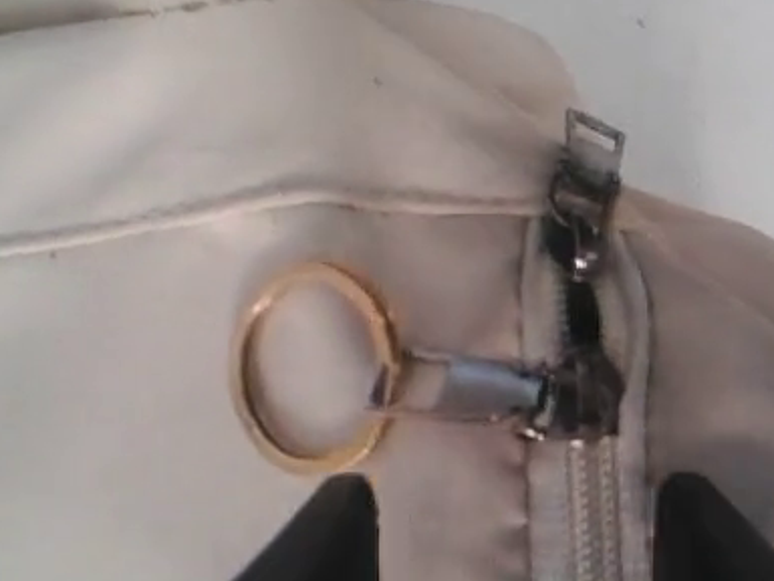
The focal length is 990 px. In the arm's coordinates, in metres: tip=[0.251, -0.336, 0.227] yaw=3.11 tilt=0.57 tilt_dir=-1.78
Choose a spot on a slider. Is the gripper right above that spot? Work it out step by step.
Slider: pixel (577, 398)
Where the gripper would land: (501, 539)
Offset right in the picture ≈ 0.009 m
Offset up in the picture ≈ 0.018 m
Picture right, in the arm's axes = (cos(yaw), sin(yaw)) = (cos(3.11), sin(3.11)) = (-1.000, 0.032)
Picture up, in the arm's axes = (-sin(yaw), cos(yaw)) = (-0.032, -1.000)
Move = offset right × picture right + offset up × picture up = 0.009 × (-1.000, 0.032) + 0.018 × (-0.032, -1.000) = (-0.010, -0.018) m
Target = tip + move = (0.251, -0.336) + (-0.010, -0.018) = (0.241, -0.354) m
Distance to move = √((-0.010)² + (-0.018)²) = 0.021 m
Lined up (within 0.02 m)? 0.021 ≥ 0.02, so no
